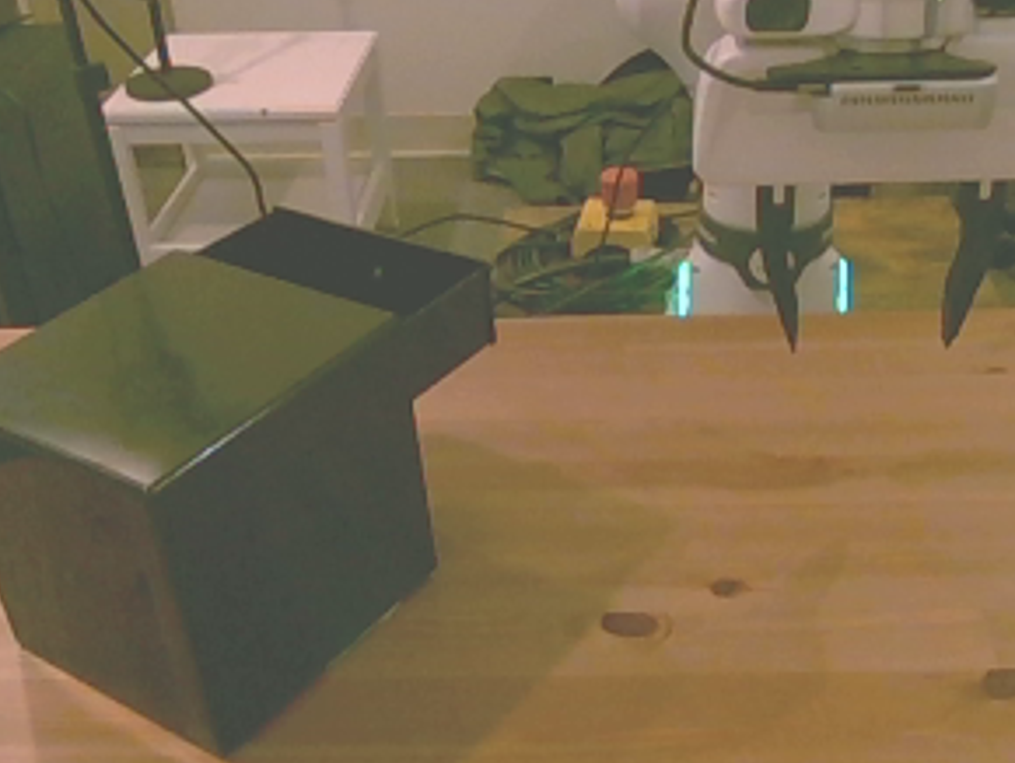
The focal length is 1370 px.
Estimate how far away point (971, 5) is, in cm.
65.7
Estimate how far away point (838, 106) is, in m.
0.695
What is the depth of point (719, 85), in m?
0.685
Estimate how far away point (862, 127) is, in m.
0.696
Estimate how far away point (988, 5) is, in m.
0.677
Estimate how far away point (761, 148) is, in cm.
70.4
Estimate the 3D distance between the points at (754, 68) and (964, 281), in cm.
16.6
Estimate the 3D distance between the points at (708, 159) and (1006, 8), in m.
0.162
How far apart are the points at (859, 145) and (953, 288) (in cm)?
10.0
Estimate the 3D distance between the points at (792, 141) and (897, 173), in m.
0.057
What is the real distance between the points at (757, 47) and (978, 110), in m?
0.116
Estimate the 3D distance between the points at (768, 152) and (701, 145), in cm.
3.4
